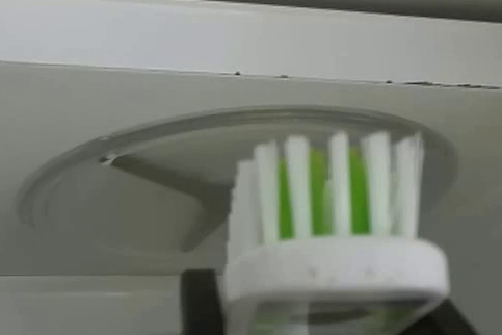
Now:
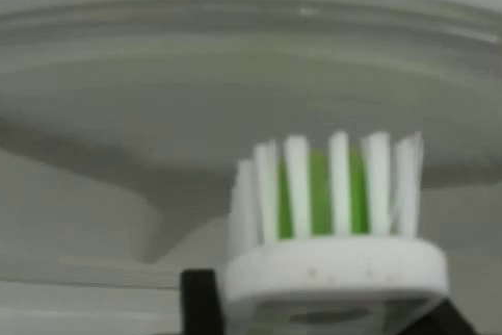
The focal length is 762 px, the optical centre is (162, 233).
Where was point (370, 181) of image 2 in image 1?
moved
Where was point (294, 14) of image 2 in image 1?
[272, 117]
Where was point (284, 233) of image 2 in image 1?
moved
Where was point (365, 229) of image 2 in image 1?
moved
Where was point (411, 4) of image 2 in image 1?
[313, 112]
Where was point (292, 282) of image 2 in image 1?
moved
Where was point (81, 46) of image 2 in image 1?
[190, 133]
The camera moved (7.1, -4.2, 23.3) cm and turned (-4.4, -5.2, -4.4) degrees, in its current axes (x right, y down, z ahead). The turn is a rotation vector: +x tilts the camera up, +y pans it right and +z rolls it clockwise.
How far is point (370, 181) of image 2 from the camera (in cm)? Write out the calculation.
Same point in image 1: it moved, so can't triangulate
Depth by eye ≈ 14.3 cm
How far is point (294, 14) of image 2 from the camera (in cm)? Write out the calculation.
Same point in image 1: (272, 117)
Lens distortion: small
Without the rotation = (272, 117) rotated by (4.4, 5.2, 4.4) degrees = (357, 65)
Disparity in x = 357 - 294 = 63 px
Pixels from centre = 357 - 162 = 195 px
Depth = (focal length · move right - pixels from centre · move ahead) / disparity = (762 · 7.1 - 195 · 23.3) / 63 = (5410.2 - 4543.5) / 63 = 866.7 / 63 = 13.8 cm
